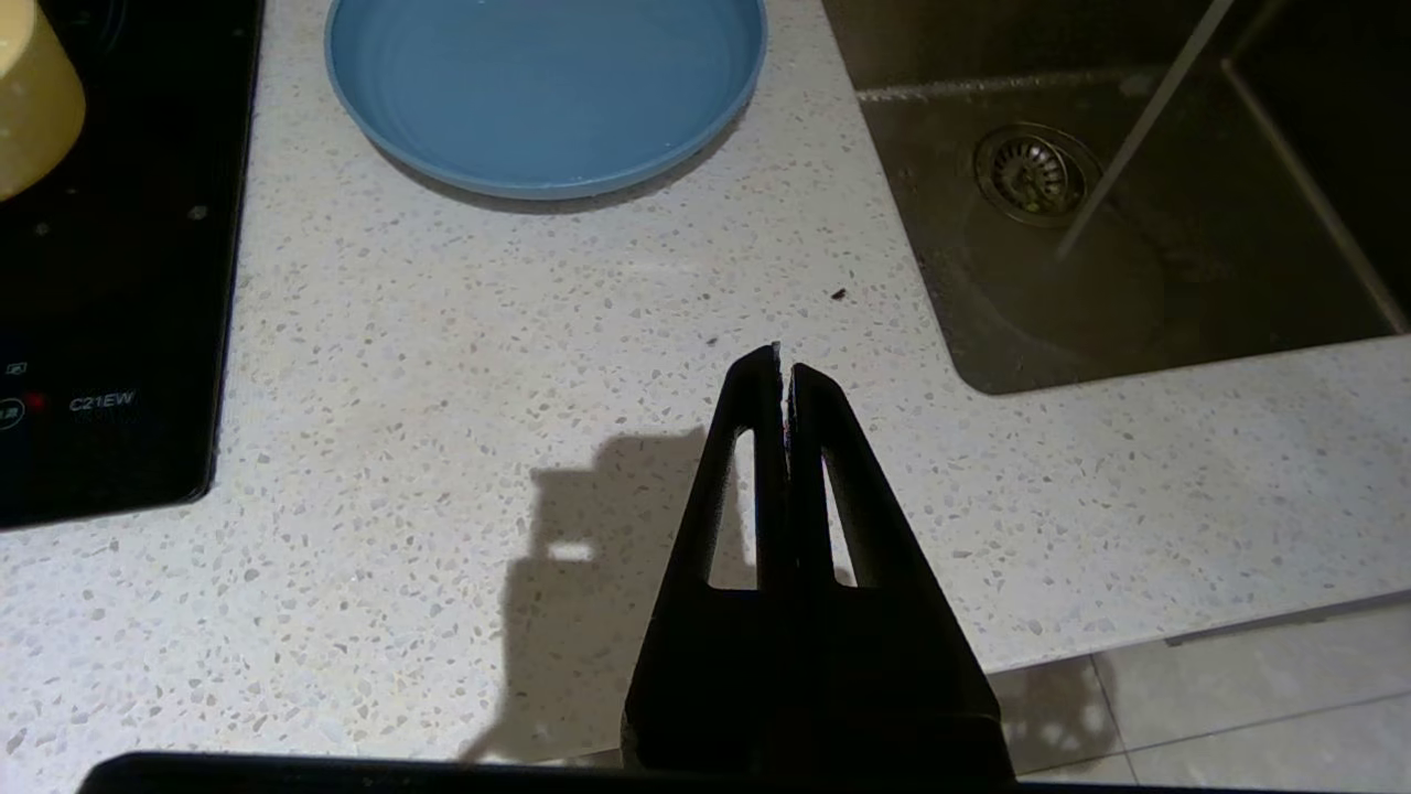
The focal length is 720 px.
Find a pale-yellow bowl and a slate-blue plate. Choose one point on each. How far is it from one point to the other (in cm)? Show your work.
Pale-yellow bowl: pixel (34, 100), depth ≈ 29.0 cm
Slate-blue plate: pixel (547, 89), depth ≈ 34.1 cm
Difference in the image plane ≈ 20.0 cm
Depth difference = 34.1 - 29.0 = 5.1 cm
Straight-line distance = √(difference in the image plane² + depth difference²) = √(20.0² + 5.1²) = 20.6 cm
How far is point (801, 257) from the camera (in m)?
0.315
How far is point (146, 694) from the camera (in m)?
0.234
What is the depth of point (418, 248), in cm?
30.5
